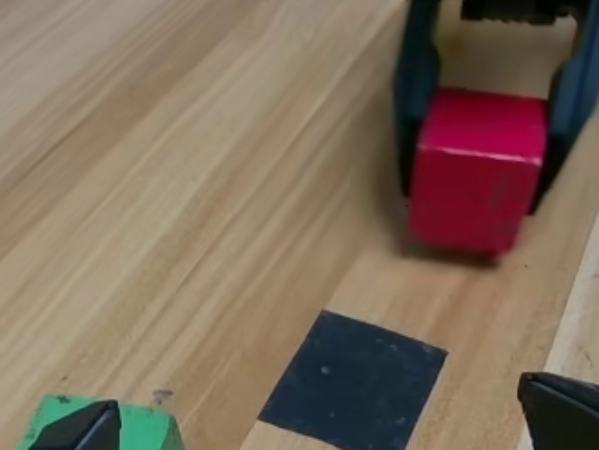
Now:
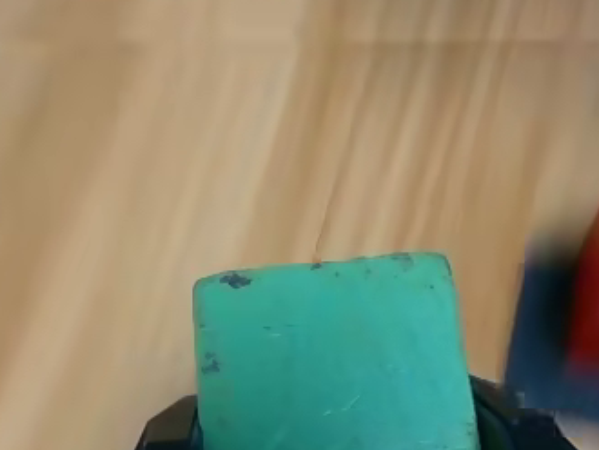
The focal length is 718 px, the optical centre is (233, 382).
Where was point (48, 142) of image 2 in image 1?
[18, 194]
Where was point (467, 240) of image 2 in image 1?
[283, 301]
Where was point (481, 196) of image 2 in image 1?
[303, 276]
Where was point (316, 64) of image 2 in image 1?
[219, 179]
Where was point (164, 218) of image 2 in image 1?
[79, 253]
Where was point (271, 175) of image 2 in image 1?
[163, 239]
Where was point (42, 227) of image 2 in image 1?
out of view
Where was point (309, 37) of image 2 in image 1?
[220, 162]
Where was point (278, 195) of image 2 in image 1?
[163, 252]
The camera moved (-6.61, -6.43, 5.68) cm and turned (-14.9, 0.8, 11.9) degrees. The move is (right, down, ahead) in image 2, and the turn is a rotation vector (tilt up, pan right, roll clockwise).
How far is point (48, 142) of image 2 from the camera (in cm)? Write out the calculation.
In image 1: (18, 194)
Lens distortion: small
Corrected for the turn = (18, 194) rotated by (14.9, -0.8, -11.9) degrees = (-74, 32)
Parallax in x = -74 − 48 = -122 px
Pixels from centre = -74 − 233 = -307 px
Depth = (focal length × move right − pixels from centre × move ahead) ÷ parallax = (718 × (-6.61) − (-307) × 5.68) ÷ (-122) = (-4745.98 − (-1743.76)) ÷ (-122) = -3002.22 ÷ (-122) = 24.6 cm
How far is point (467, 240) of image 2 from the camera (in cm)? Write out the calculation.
In image 1: (283, 301)
Lens distortion: small
Corrected for the turn = (283, 301) rotated by (14.9, -0.8, -11.9) degrees = (237, 95)
Parallax in x = 237 − 467 = -230 px
Pixels from centre = 237 − 233 = 4 px
Depth = (focal length × move right − pixels from centre × move ahead) ÷ parallax = (718 × (-6.61) − 4 × 5.68) ÷ (-230) = (-4745.98 − 22.72) ÷ (-230) = -4768.7 ÷ (-230) = 20.7 cm
